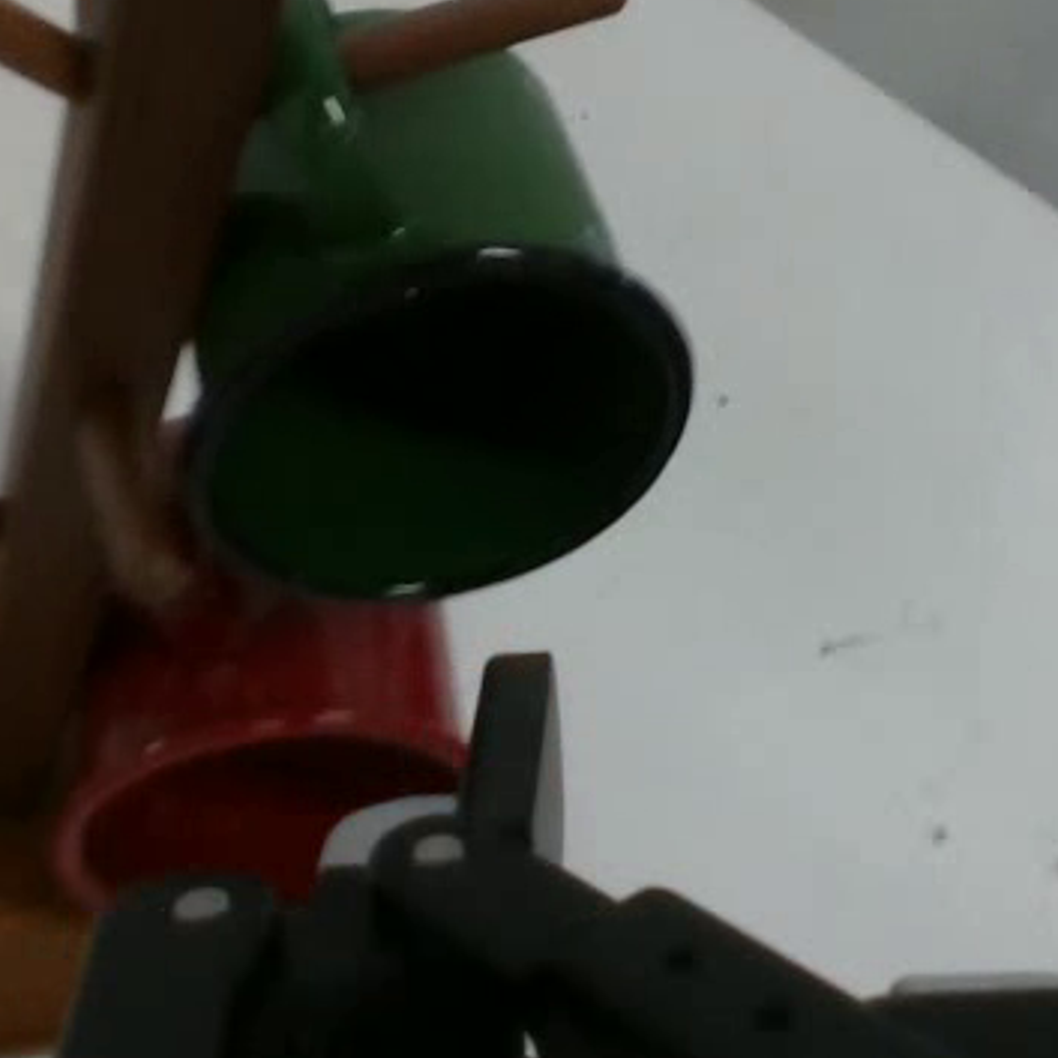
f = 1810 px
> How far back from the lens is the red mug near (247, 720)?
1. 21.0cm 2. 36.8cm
2
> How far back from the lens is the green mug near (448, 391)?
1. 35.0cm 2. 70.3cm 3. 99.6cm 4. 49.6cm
1
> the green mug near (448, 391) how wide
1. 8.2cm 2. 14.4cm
1
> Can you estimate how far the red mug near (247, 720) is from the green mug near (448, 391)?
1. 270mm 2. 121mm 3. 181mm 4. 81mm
4
